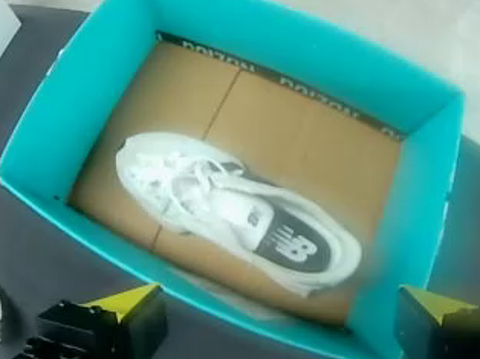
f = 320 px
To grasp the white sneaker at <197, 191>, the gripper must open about 7 cm.
